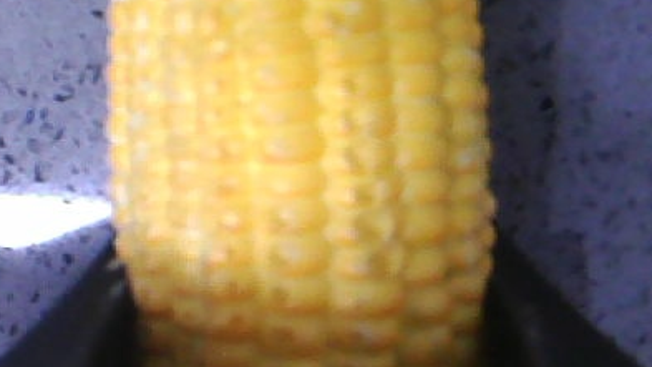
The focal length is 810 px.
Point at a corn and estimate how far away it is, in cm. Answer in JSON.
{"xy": [304, 206], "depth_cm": 8.3}
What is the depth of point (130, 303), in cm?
9.2
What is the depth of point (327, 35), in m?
0.08
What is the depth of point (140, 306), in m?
0.09
